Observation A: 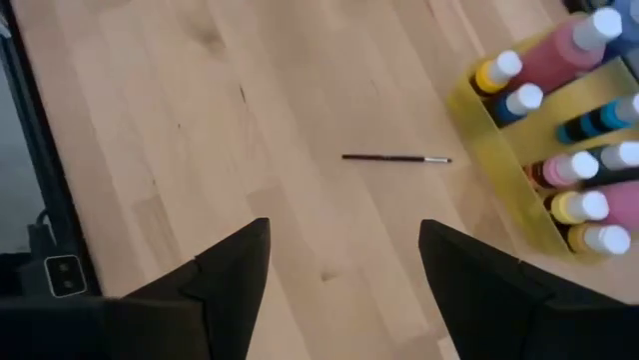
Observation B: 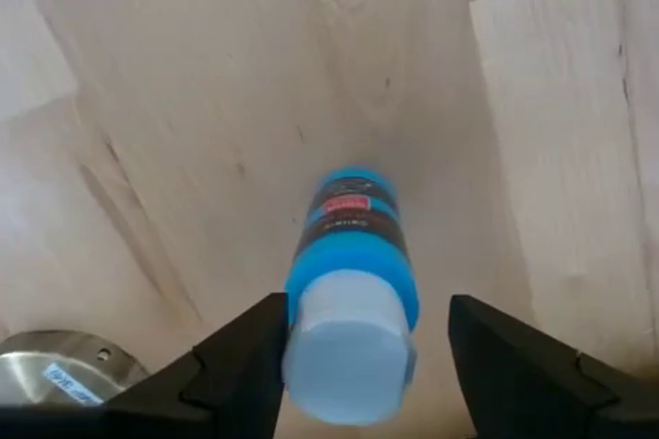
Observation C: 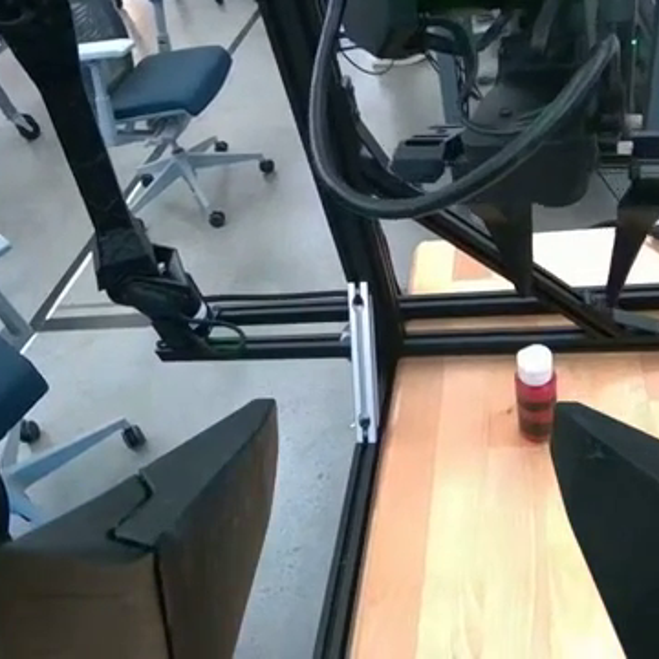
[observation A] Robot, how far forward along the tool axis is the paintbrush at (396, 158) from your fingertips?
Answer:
29.7 centimeters
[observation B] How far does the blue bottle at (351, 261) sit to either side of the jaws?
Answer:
0.6 centimeters left
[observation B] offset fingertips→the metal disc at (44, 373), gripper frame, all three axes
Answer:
14.2 centimeters left, 7.6 centimeters down, 7.6 centimeters forward
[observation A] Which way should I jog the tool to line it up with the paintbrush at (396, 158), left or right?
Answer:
Right
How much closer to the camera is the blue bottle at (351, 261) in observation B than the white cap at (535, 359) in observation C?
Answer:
36.0 centimeters
